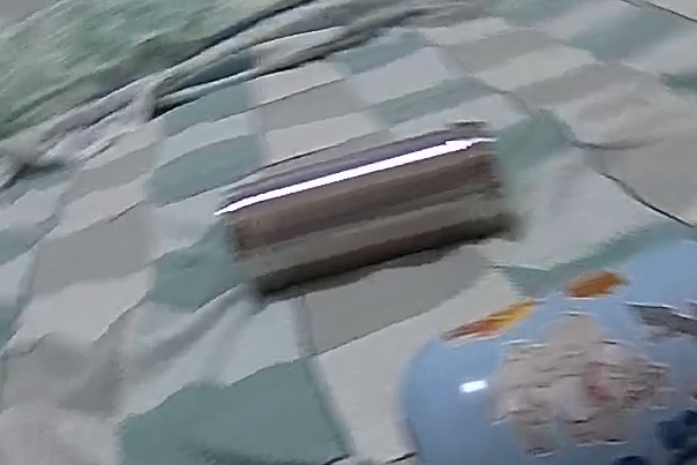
- If the two objects were actually the same size, which would look smaller in the image, the light blue cup at (611, 413) or the plain steel cup at (368, 211)?
- the plain steel cup
- To move the light blue cup at (611, 413) farther from the middle of the picture, which way would it have to go, left or right?
- right
- If someone said the plain steel cup at (368, 211) is to the right of the light blue cup at (611, 413) in this photo, would they be wrong?
- yes
